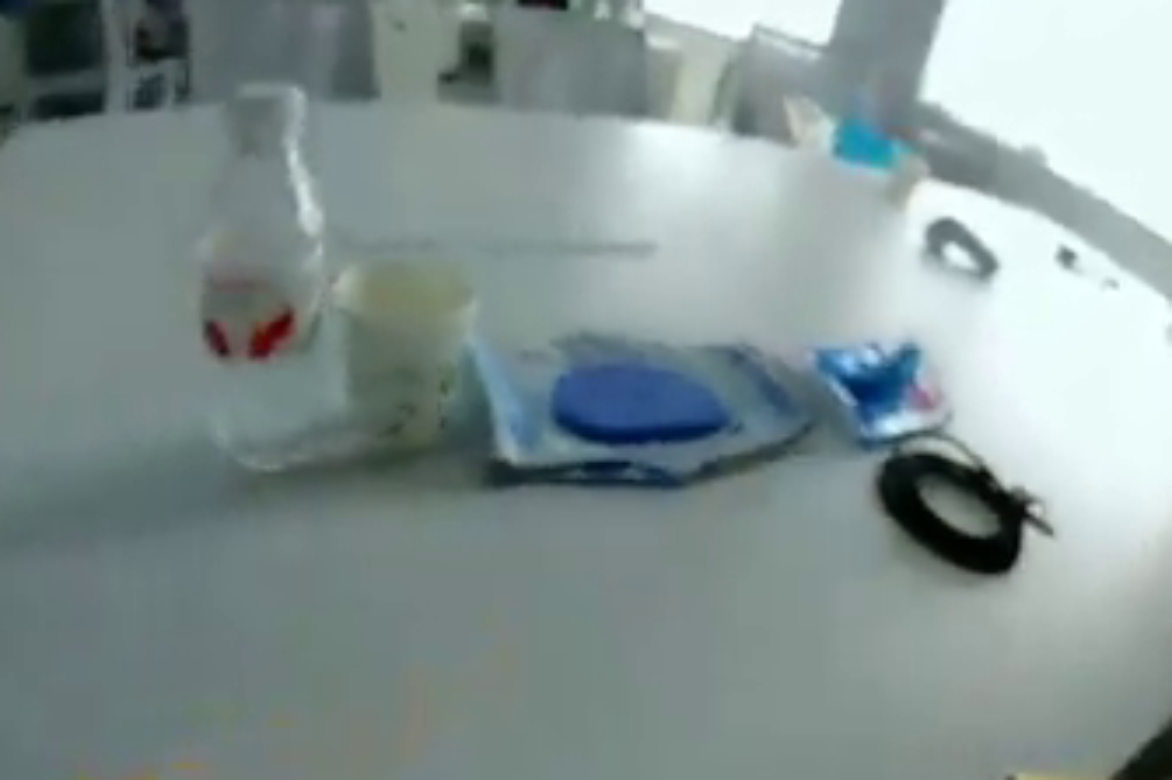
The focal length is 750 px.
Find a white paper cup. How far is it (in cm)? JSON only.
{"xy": [379, 348], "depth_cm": 32.2}
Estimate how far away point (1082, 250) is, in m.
1.422
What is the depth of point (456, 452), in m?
0.381
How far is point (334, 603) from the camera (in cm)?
29.1
